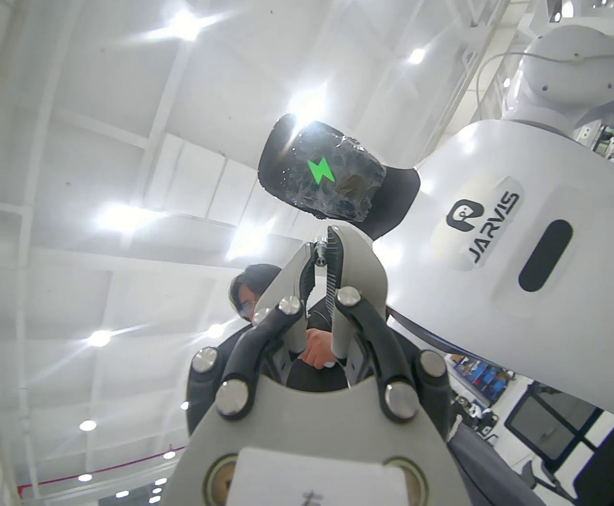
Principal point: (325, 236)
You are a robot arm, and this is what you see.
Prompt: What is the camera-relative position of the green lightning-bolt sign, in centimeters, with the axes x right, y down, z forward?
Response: (-0.7, -11.4, 37.1)

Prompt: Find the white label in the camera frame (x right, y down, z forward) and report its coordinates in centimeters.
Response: (-0.3, 5.0, 4.5)

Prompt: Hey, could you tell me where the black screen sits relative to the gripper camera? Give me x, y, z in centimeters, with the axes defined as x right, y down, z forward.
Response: (-6.6, -13.9, 37.9)

